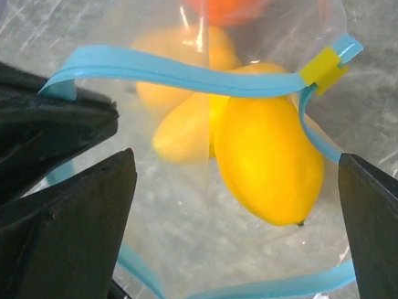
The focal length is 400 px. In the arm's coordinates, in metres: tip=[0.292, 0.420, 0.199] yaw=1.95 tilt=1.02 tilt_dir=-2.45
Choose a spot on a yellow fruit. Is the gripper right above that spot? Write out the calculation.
Yellow fruit: pixel (265, 145)
Going straight down, the gripper lands at: (320, 154)
Gap right in the image ≈ -0.024 m
Gap up in the image ≈ 0.005 m
Image right, in the arm's axes = (cos(yaw), sin(yaw)) = (cos(1.95), sin(1.95)) = (-0.370, 0.929)
Image up, in the arm's axes = (-sin(yaw), cos(yaw)) = (-0.929, -0.370)
Move = gap right × image right + gap up × image up = -0.024 × (-0.370, 0.929) + 0.005 × (-0.929, -0.370) = (0.004, -0.024) m
New position = tip + move = (0.292, 0.420) + (0.004, -0.024) = (0.296, 0.396) m
Distance to move = √(0.004² + (-0.024)²) = 0.024 m
Lined up (within 0.02 m)? 0.024 ≥ 0.02, so no
